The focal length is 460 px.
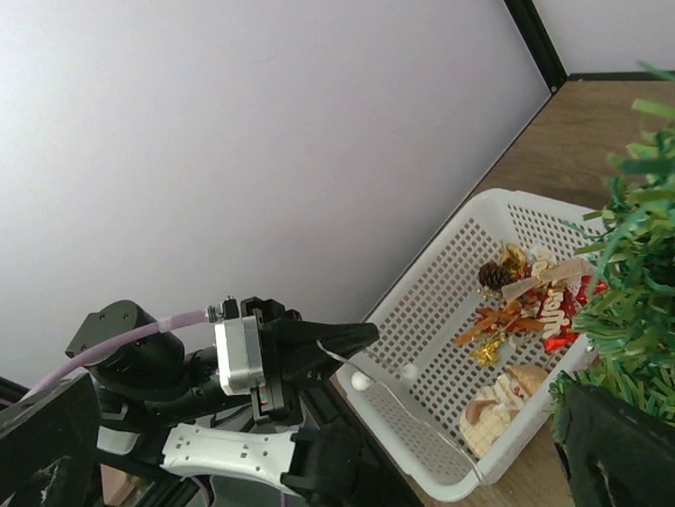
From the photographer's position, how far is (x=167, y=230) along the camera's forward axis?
694mm

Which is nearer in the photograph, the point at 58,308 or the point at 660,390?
the point at 660,390

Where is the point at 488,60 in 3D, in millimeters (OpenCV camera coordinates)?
(283, -361, 841)

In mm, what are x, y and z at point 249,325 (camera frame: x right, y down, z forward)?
(-58, 48, 303)

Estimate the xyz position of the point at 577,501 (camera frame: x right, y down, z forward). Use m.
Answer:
(0.046, 0.047, 0.086)

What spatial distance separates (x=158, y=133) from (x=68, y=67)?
13.2cm

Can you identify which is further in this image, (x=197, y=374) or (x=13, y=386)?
(x=13, y=386)

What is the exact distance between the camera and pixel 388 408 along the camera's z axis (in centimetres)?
58.9

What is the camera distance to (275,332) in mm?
356

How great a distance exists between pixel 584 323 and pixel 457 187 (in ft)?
2.33

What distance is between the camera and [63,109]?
586 mm

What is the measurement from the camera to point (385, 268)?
0.89 metres

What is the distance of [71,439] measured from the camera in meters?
0.08

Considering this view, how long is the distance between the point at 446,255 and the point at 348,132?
0.27 m

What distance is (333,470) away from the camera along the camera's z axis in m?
0.51

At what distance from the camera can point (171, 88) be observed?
63.1cm

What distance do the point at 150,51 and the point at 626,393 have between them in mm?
648

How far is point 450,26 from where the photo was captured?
0.78 meters

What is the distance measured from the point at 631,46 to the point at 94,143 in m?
0.84

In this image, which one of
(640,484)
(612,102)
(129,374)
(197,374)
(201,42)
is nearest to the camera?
(640,484)

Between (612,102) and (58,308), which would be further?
(612,102)

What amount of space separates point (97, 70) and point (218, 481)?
2.288 ft

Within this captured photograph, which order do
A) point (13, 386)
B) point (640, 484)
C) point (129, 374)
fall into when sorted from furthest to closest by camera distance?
1. point (13, 386)
2. point (129, 374)
3. point (640, 484)
